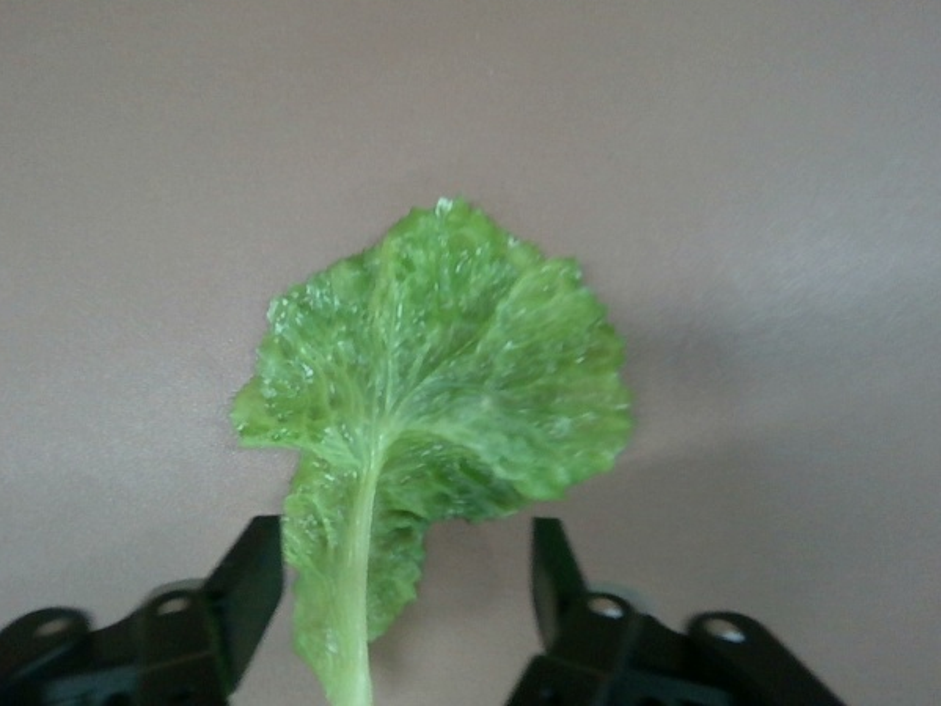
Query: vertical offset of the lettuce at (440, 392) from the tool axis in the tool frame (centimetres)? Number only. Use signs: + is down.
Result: -4.0
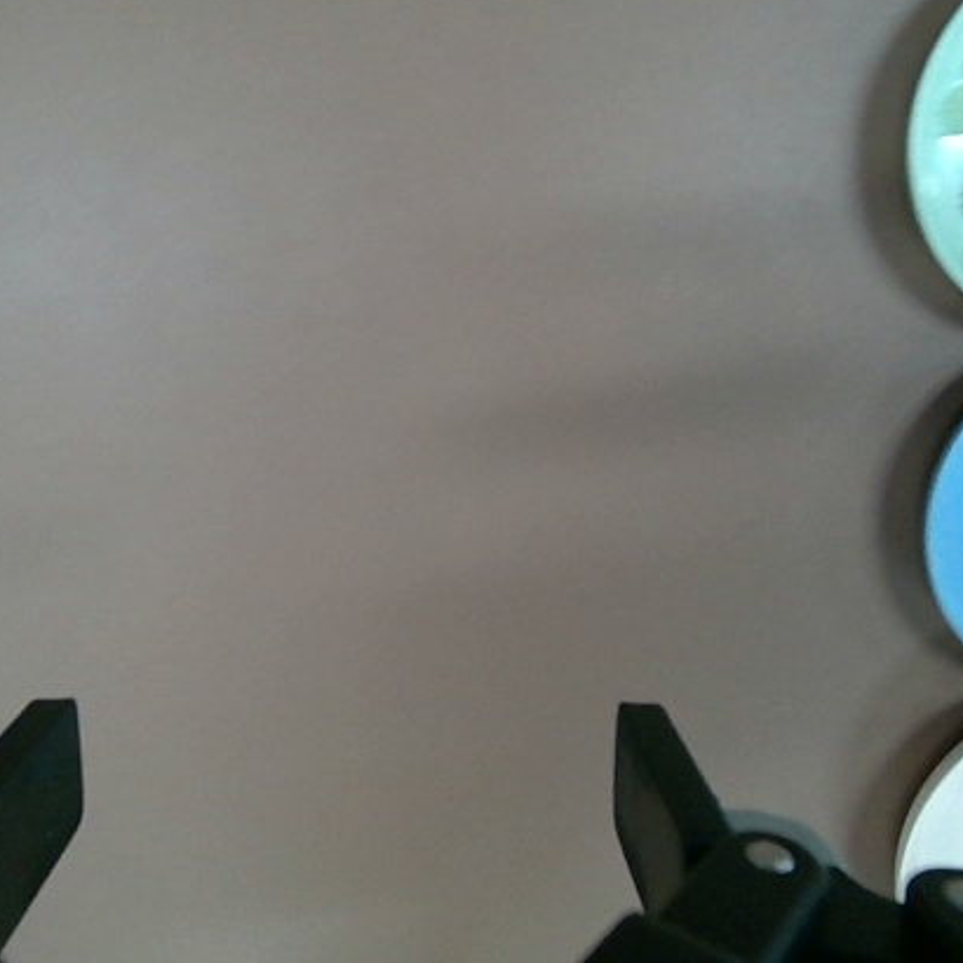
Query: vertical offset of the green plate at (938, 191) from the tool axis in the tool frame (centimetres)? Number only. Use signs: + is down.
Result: -14.7
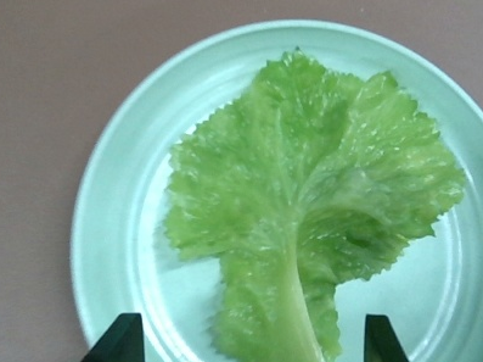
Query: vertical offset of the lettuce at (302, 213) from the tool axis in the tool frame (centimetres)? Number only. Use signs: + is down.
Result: -4.1
